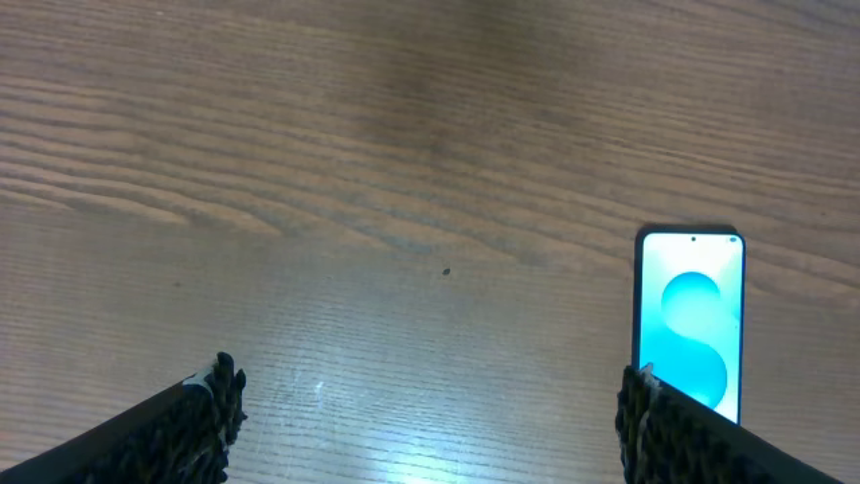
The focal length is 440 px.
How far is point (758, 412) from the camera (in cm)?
31.2
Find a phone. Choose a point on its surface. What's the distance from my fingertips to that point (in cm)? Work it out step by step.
Where the fingertips would meet: at (429, 397), depth: about 9.5 cm
Phone: at (691, 256), depth: about 29.9 cm
Forward = object depth - fingertip depth = 29.9 - 9.5 = 20.4 cm
Right of the fingertips: about 17.9 cm
Down from the fingertips: about -2.4 cm
Straight-line distance = sqrt(forward^2 + right^2 + down^2) = sqrt(20.4^2 + 17.9^2 + (-2.4)^2) = 27.2 cm
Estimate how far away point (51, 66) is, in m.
0.281
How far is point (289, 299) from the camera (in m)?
0.291
